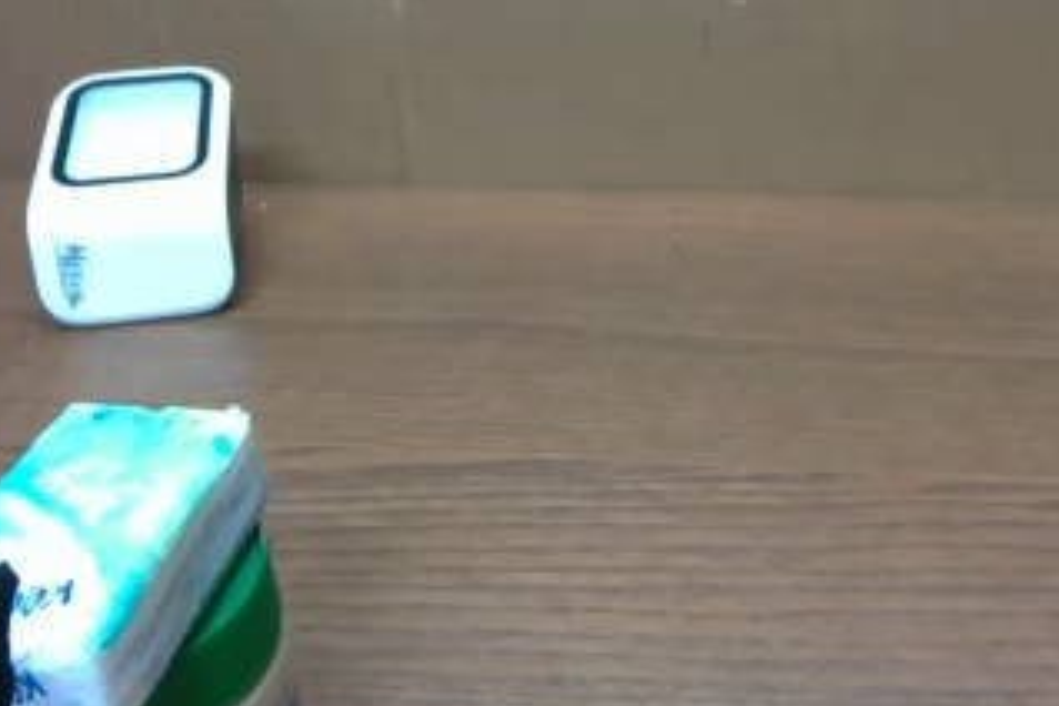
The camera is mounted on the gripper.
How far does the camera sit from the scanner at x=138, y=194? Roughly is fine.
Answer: 49 cm
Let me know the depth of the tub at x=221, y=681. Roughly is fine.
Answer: 23 cm
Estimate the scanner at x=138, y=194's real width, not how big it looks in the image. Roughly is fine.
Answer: 9 cm
